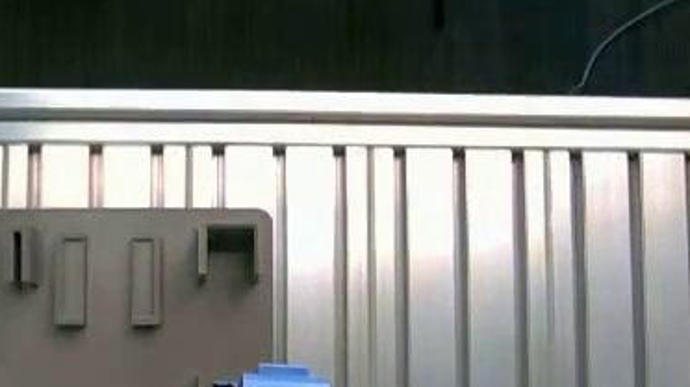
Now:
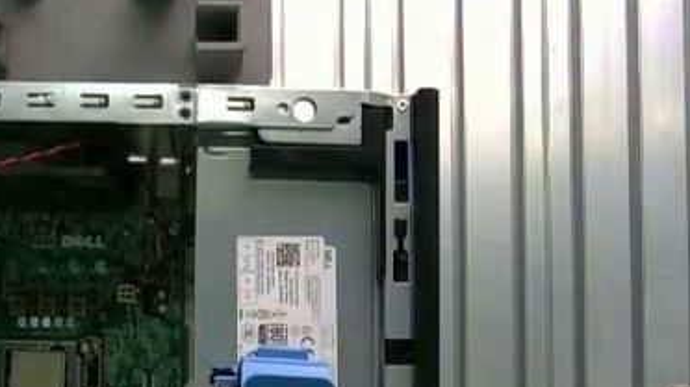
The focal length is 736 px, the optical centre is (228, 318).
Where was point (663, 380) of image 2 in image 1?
out of view
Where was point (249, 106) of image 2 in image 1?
out of view
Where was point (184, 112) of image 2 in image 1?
out of view
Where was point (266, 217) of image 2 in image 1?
out of view
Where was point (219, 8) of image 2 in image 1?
out of view
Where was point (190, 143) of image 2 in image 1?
out of view
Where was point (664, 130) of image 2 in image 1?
out of view
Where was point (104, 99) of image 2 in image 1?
out of view
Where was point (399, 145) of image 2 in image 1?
out of view
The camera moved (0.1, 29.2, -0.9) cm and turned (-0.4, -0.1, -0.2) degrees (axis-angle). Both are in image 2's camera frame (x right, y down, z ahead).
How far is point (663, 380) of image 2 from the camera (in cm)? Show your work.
Match in image 1: out of view, so can't triangulate
Depth ≈ 47.8 cm
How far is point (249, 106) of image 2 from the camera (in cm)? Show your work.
Match in image 1: out of view, so can't triangulate
Depth ≈ 30.2 cm
